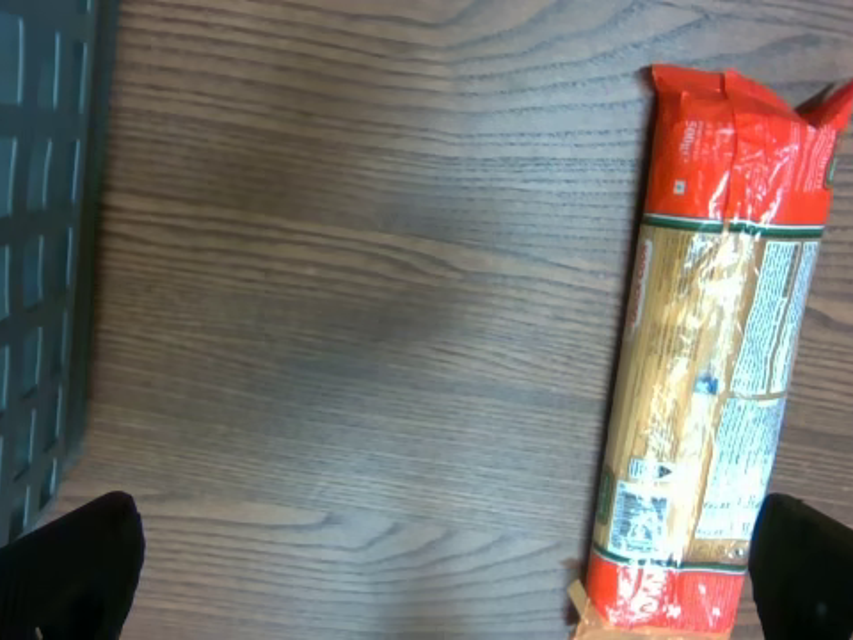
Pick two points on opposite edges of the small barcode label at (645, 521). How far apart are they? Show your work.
Actual size ≈ 2.5 cm
Endpoints: (614, 517), (665, 525)
Size in pixels = √((665 - 614)² + (525 - 517)²) = 52 px
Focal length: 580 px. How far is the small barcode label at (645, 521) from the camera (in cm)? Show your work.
Depth = focal length × actual size / size in pixels = 580 × 2.5 / 52 = 27.9 cm
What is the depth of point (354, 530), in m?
0.330
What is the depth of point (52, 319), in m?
0.247
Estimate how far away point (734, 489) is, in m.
0.291
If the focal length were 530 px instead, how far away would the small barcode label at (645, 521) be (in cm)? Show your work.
Depth = focal length × actual size / size in pixels = 530 × 2.5 / 52 = 25.5 cm
